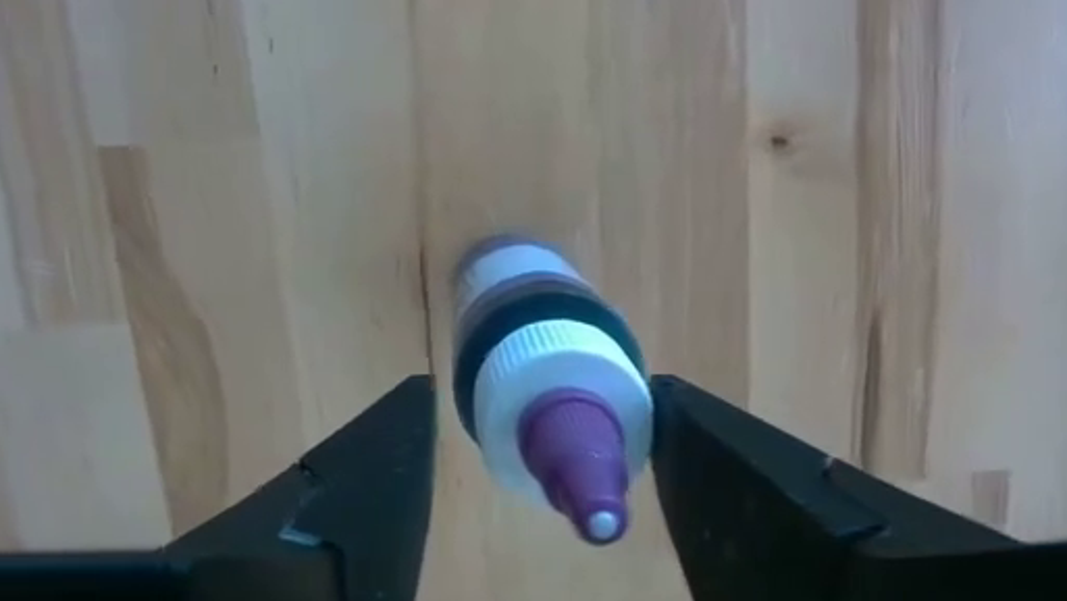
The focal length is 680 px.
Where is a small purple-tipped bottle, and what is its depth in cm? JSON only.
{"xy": [552, 400], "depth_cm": 9.6}
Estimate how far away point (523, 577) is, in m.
0.213
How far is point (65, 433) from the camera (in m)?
0.193
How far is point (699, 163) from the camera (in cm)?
19.0
